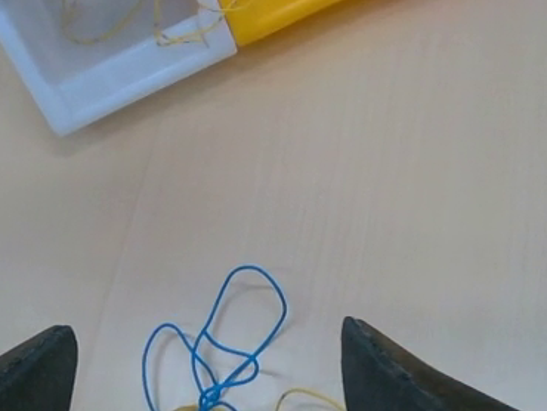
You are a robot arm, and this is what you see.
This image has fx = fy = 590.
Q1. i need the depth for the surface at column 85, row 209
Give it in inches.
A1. Roughly 14.0 inches.

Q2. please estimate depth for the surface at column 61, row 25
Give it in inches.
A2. 16.7 inches, roughly.

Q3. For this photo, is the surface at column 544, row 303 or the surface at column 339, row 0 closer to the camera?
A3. The surface at column 544, row 303 is in front.

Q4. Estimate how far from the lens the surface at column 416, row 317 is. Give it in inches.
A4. I'd estimate 11.6 inches.

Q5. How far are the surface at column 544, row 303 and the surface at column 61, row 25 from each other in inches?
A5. Around 14.3 inches.

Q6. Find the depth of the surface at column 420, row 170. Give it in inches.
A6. Around 13.0 inches.

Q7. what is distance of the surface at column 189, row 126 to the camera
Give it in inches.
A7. The surface at column 189, row 126 sits about 14.5 inches away.

